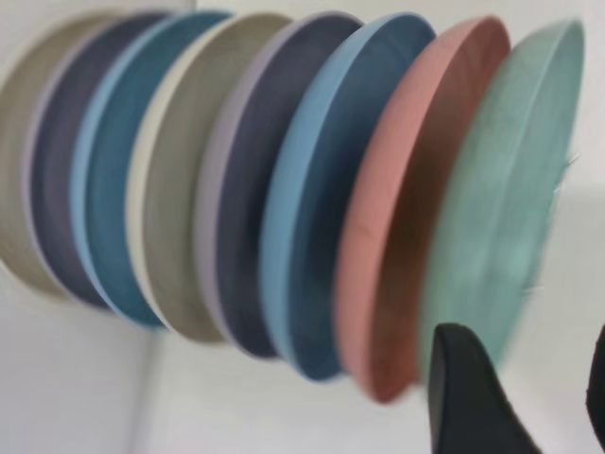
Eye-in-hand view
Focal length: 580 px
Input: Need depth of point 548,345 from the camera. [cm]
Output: The distance from the camera to point 548,345 is 38.5 centimetres.
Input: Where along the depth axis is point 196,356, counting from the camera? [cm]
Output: From the viewpoint of this photo, point 196,356 is 48.7 centimetres away.
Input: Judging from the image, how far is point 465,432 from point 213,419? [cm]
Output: Between point 465,432 and point 213,419, the distance is 43.1 centimetres.
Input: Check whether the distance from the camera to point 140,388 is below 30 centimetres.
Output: no
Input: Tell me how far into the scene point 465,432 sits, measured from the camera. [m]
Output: Point 465,432 appears at a camera distance of 0.085 metres.
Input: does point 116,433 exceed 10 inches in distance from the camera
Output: yes
